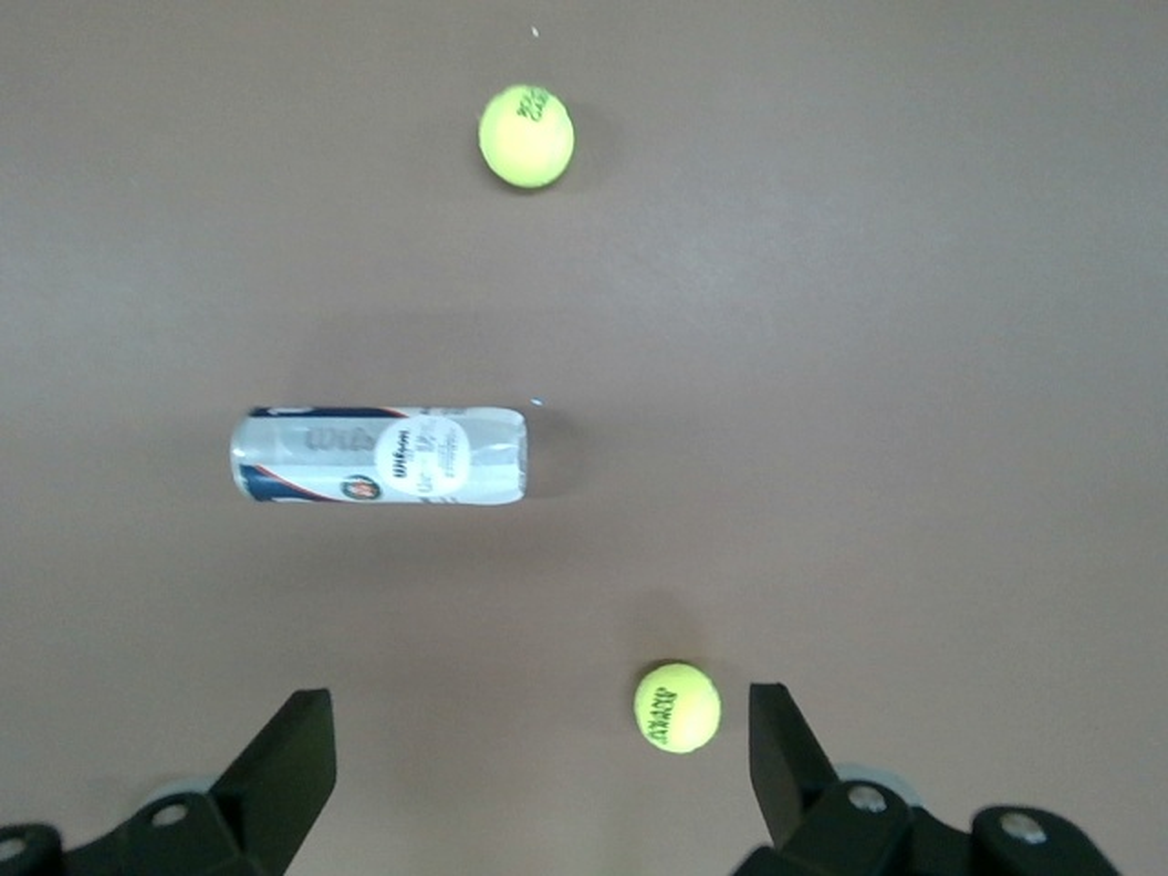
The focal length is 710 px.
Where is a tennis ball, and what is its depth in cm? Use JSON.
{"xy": [677, 707], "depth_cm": 55.3}
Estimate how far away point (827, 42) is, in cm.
53.1
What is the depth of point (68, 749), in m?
0.64
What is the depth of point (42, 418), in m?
0.59
